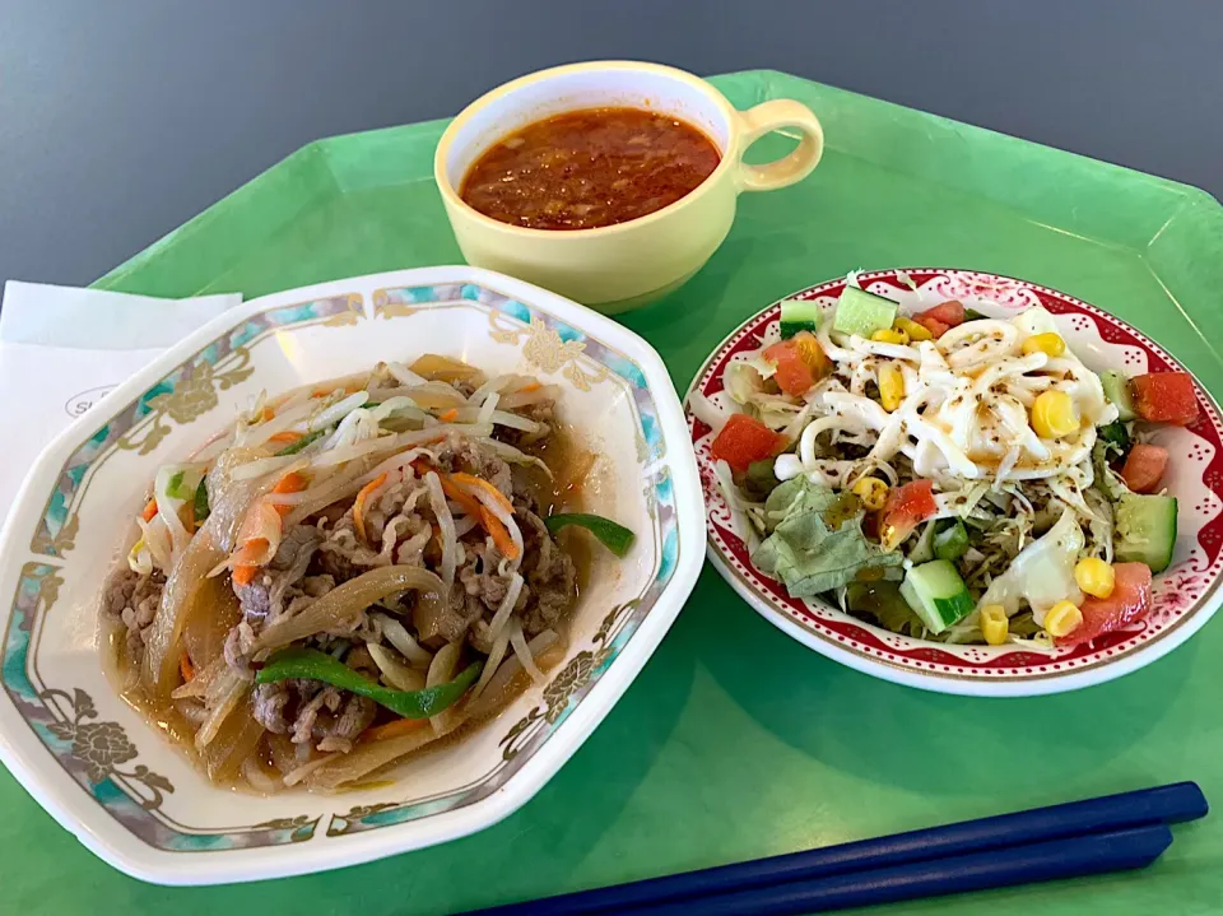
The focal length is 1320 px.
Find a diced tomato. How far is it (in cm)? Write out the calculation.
Pixel: (1114, 605)
Edges: (1059, 645), (1149, 572)
Apparent size = sqrt((1149 - 1059)**2 + (645 - 572)**2) = 116 px
Actual size ~ 3.2 cm
Distance from the camera = focal length * actual size / apparent size = 1320 * 3.2 / 116 = 36.4 cm
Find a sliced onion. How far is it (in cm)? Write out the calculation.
Pixel: (195, 571)
Edges: (149, 693), (243, 451)
Apparent size = sqrt((243 - 149)**2 + (693 - 451)**2) = 260 px
Actual size ~ 7.5 cm
Distance from the camera = focal length * actual size / apparent size = 1320 * 7.5 / 260 = 38.1 cm
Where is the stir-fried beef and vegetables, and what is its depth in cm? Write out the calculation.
Pixel: (356, 573)
Edges: (134, 700), (570, 443)
Apparent size = sqrt((570 - 134)**2 + (700 - 443)**2) = 506 px
Actual size ~ 14.6 cm
Distance from the camera = focal length * actual size / apparent size = 1320 * 14.6 / 506 = 38.1 cm
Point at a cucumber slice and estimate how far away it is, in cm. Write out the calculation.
Pixel: (936, 594)
Edges: (915, 566), (957, 622)
Apparent size = sqrt((957 - 915)**2 + (622 - 566)**2) = 70 px
Actual size ~ 2.0 cm
Distance from the camera = focal length * actual size / apparent size = 1320 * 2.0 / 70 = 37.7 cm
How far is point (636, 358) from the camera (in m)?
0.403
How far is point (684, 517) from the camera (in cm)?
36.5
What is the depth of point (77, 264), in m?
0.604
